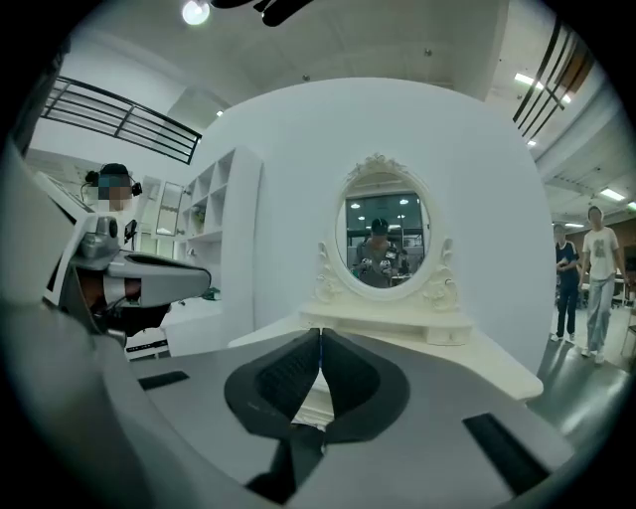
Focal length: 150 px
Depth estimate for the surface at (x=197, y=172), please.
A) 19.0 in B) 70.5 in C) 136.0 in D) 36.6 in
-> B) 70.5 in
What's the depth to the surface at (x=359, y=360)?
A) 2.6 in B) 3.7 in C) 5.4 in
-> A) 2.6 in
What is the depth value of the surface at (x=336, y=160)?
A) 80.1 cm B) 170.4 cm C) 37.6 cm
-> A) 80.1 cm
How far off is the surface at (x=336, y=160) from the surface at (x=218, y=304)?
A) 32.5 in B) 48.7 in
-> B) 48.7 in
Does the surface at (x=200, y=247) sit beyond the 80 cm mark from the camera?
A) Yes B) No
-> A) Yes
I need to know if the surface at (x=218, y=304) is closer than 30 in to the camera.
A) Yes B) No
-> B) No
